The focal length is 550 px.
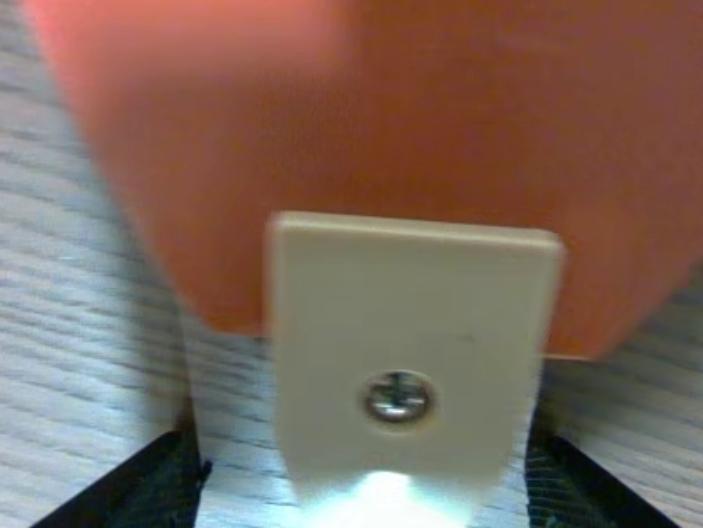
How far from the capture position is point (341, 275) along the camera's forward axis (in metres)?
0.062

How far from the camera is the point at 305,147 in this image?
62 millimetres

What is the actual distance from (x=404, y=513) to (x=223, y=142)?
0.054m

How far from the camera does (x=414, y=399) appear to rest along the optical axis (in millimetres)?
68

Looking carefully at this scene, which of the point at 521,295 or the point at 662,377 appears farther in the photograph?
the point at 662,377

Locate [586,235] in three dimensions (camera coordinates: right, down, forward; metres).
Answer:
(0.028, -0.003, 0.065)

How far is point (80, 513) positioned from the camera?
2.56 inches

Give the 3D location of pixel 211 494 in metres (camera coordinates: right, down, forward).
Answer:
(-0.025, 0.042, 0.100)

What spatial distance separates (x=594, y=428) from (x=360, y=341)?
0.171 feet

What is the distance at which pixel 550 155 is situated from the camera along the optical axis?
62mm

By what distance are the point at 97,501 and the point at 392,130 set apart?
0.057 m

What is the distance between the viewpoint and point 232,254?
0.066 m

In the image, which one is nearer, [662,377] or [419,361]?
[419,361]

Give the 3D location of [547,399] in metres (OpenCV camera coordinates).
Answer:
(0.032, 0.022, 0.090)

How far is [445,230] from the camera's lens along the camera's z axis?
6.1cm

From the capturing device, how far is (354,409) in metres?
0.069

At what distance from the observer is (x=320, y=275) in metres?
0.062

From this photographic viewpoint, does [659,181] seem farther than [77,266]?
No

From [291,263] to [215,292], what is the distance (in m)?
0.012

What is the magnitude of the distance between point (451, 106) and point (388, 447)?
0.042 m
